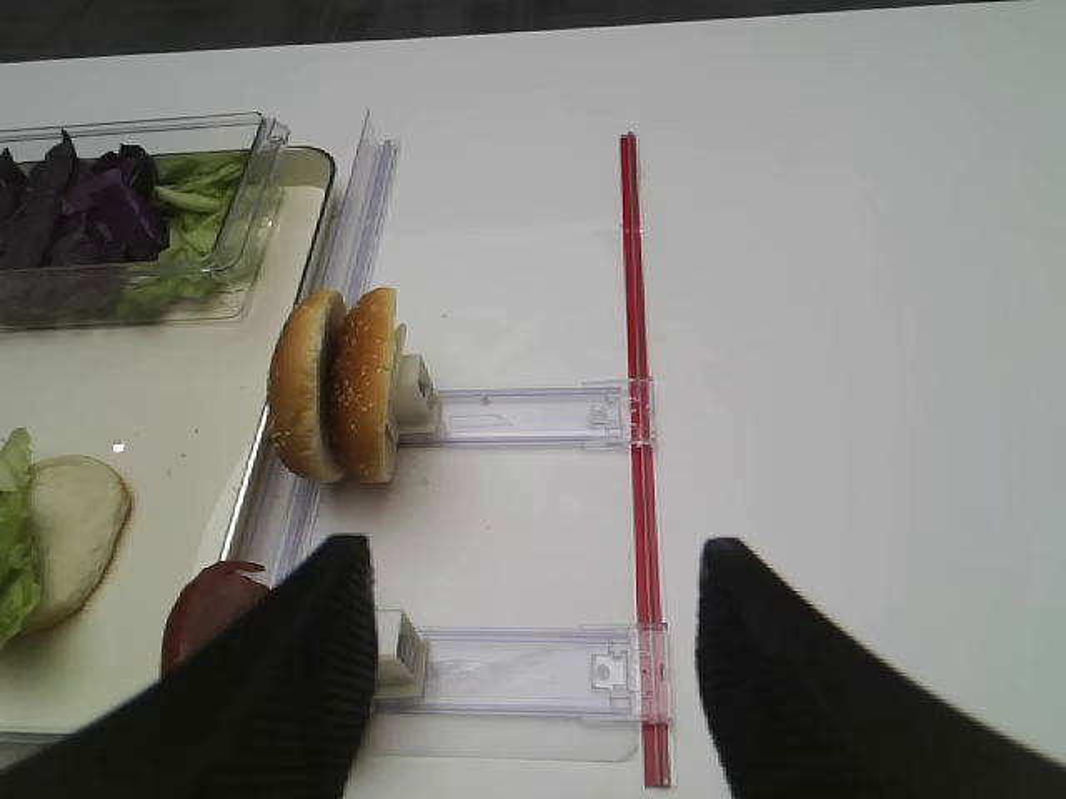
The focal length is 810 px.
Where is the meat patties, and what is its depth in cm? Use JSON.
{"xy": [209, 608], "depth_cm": 30.4}
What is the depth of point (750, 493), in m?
0.379
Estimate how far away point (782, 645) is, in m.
0.085
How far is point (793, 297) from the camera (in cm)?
45.0
